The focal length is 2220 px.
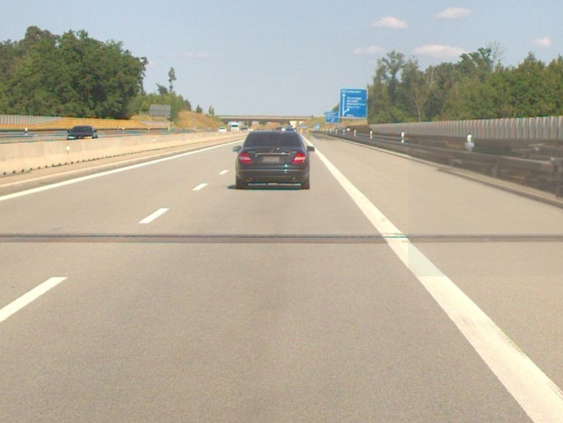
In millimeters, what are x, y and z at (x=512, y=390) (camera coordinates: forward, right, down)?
(12934, 1345, 1030)

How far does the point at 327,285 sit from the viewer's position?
2093 cm

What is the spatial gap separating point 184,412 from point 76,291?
8.34 metres

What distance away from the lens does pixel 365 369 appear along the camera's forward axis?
45.8ft

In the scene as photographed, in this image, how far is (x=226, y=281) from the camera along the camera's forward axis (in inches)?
838

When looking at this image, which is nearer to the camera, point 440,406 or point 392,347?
point 440,406

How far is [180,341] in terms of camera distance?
1563 centimetres

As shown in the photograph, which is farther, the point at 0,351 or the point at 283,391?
the point at 0,351

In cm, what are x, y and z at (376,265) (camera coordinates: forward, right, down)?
(2372, 102, 58)

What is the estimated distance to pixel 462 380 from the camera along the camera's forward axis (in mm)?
13453

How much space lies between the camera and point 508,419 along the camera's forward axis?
11.6m

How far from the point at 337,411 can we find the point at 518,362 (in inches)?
106

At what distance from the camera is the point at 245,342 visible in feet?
51.3

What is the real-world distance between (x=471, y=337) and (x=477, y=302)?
3.18 m

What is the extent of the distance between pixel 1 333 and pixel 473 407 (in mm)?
5218

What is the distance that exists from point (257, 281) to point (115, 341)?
5755mm

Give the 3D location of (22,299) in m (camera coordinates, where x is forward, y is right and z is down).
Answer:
(19.29, -2.24, 0.75)

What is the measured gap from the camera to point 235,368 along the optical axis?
1418cm

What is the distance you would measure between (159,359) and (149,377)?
0.93 m

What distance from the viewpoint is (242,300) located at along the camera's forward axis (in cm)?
1913

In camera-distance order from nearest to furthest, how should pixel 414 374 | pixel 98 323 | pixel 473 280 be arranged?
1. pixel 414 374
2. pixel 98 323
3. pixel 473 280

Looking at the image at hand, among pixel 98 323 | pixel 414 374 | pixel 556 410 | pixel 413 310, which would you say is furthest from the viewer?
pixel 413 310
